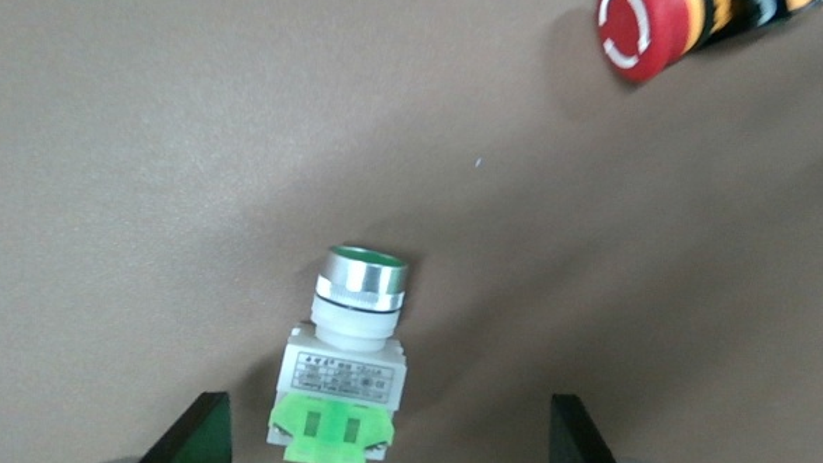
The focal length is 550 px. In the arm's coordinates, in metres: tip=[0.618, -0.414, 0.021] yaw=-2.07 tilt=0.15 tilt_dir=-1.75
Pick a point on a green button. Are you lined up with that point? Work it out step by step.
Green button: pixel (342, 371)
Where the gripper would land: (392, 406)
Error right in the image ~ -0.015 m
Error up in the image ~ 0.012 m
Image right, in the arm's axes = (cos(yaw), sin(yaw)) = (cos(-2.07), sin(-2.07)) = (-0.479, -0.878)
Image up, in the arm's axes = (-sin(yaw), cos(yaw)) = (0.878, -0.479)
Move = error right * image right + error up * image up = -0.015 * (-0.479, -0.878) + 0.012 * (0.878, -0.479) = (0.018, 0.007) m
Target = tip + move = (0.618, -0.414) + (0.018, 0.007) = (0.636, -0.407) m
Length of the move = sqrt(0.018**2 + 0.007**2) = 0.019 m
Lined up (within 0.02 m)? 0.019 < 0.02, so yes
